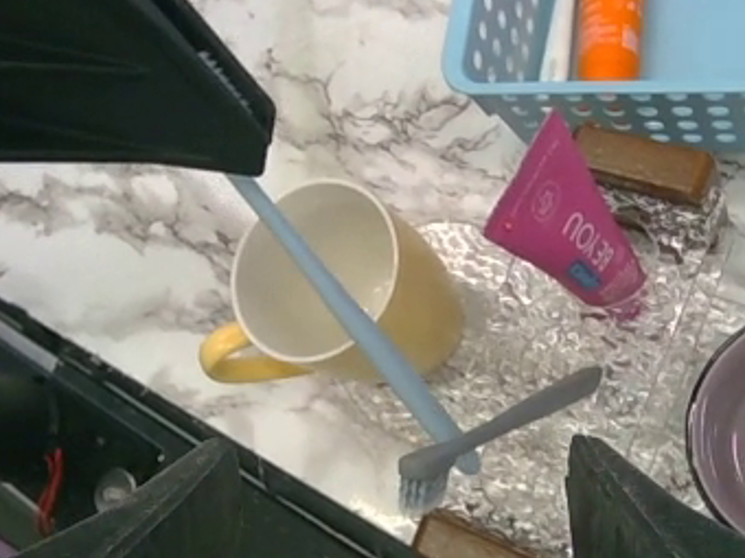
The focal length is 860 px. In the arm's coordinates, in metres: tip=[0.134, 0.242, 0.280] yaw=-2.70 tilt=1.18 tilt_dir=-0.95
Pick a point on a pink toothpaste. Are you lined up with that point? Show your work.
Pink toothpaste: pixel (553, 222)
Where the gripper would land if it went straight down: (668, 536)
Error right in the image ≈ -0.007 m
Error up in the image ≈ 0.098 m
Image right, in the arm's axes = (cos(yaw), sin(yaw)) = (cos(-2.70), sin(-2.70)) = (-0.904, -0.427)
Image up, in the arm's axes = (-sin(yaw), cos(yaw)) = (0.427, -0.904)
Move = error right × image right + error up × image up = -0.007 × (-0.904, -0.427) + 0.098 × (0.427, -0.904) = (0.048, -0.086) m
New position = tip + move = (0.134, 0.242) + (0.048, -0.086) = (0.182, 0.156) m
Length of the move = √(0.048² + (-0.086)²) = 0.098 m
Lined up (within 0.02 m)? 0.098 ≥ 0.02, so no
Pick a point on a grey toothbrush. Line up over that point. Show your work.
Grey toothbrush: pixel (426, 465)
Where the gripper would land if it went straight down: (668, 536)
Error right in the image ≈ -0.037 m
Error up in the image ≈ 0.013 m
Image right, in the arm's axes = (cos(yaw), sin(yaw)) = (cos(-2.70), sin(-2.70)) = (-0.904, -0.427)
Image up, in the arm's axes = (-sin(yaw), cos(yaw)) = (0.427, -0.904)
Move = error right × image right + error up × image up = -0.037 × (-0.904, -0.427) + 0.013 × (0.427, -0.904) = (0.039, 0.004) m
New position = tip + move = (0.134, 0.242) + (0.039, 0.004) = (0.173, 0.246) m
Length of the move = √(0.039² + 0.004²) = 0.039 m
Lined up to begin with (within 0.02 m)? 0.039 ≥ 0.02, so no
